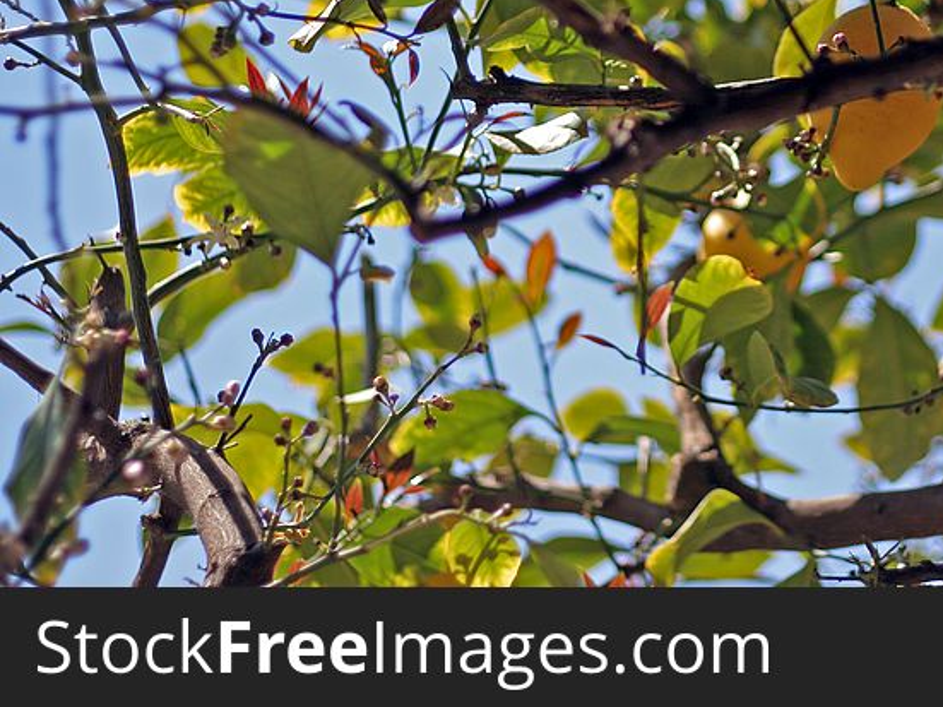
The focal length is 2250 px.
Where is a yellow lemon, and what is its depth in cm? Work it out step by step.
Position in the image: (882, 115)
Endpoints: (866, 187), (885, 4)
Span in the image = sqrt((885 - 866)^2 + (187 - 4)^2) = 184 px
True span: about 8.7 cm
Distance from the camera = focal length * true span / span in the image = 2250 * 8.7 / 184 = 106.4 cm
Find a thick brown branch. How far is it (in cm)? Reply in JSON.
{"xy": [851, 84], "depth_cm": 77.7}
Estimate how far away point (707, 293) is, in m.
1.237
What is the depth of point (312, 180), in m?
0.824
